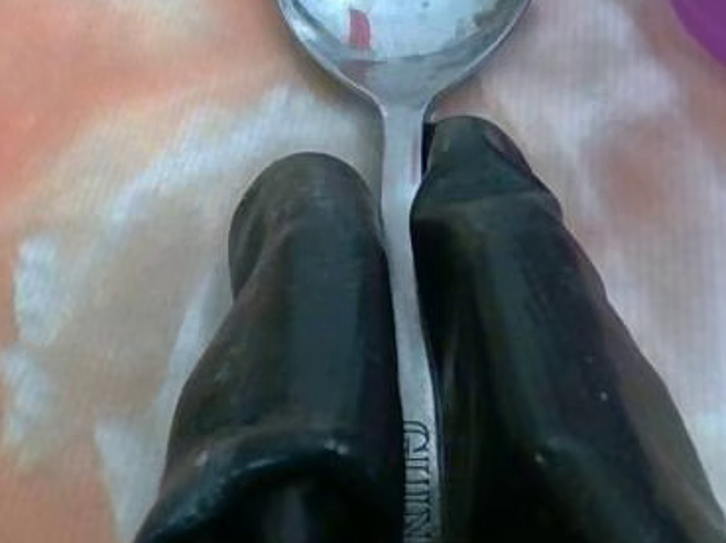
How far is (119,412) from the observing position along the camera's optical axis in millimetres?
96

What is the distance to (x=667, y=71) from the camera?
0.108 meters

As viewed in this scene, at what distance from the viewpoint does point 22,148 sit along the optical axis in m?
0.118

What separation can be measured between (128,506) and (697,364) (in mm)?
67

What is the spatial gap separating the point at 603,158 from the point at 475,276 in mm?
34

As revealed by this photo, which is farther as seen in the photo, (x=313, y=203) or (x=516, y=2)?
(x=516, y=2)

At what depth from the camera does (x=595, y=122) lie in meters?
0.107

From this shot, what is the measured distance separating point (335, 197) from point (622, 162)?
0.127ft

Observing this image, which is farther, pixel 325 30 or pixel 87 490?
pixel 325 30

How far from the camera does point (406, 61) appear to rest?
4.59 inches

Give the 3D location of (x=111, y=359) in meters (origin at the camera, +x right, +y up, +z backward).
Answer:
(-0.032, -0.011, -0.100)

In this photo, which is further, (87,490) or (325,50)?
(325,50)

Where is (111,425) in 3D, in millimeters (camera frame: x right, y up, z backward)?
(-31, -19, -95)

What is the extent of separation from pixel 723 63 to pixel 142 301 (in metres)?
0.084

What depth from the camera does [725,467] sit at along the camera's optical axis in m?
0.083

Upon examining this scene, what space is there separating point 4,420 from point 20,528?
1.4cm

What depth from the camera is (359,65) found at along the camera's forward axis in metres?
0.117

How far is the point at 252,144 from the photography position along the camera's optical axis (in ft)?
0.378

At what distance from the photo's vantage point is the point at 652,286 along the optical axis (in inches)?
3.70

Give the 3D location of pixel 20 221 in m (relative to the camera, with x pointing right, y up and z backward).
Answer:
(-0.048, 0.007, -0.112)
